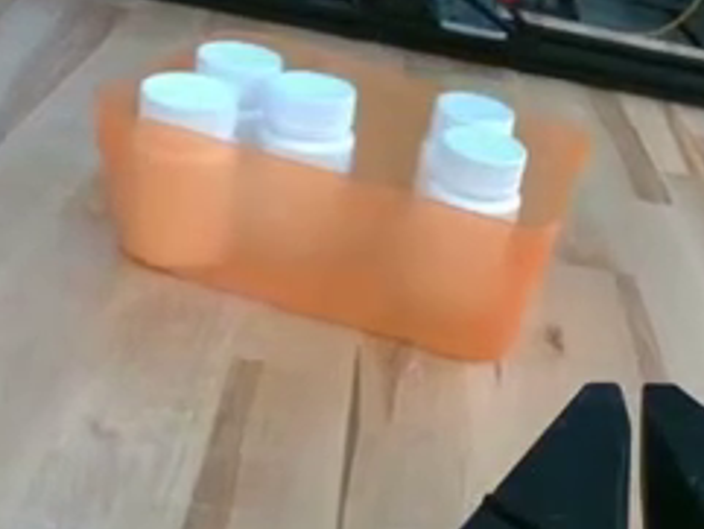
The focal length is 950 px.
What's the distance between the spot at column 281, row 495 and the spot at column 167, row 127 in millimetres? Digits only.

146

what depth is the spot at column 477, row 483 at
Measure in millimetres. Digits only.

320

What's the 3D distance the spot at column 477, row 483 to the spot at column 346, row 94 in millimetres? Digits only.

175

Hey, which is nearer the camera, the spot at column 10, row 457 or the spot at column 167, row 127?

spot at column 10, row 457

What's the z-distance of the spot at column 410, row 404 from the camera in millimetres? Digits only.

352

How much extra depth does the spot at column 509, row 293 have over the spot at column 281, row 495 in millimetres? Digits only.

51

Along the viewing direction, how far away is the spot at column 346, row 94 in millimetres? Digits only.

407

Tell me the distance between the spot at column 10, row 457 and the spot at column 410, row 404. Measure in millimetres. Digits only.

129

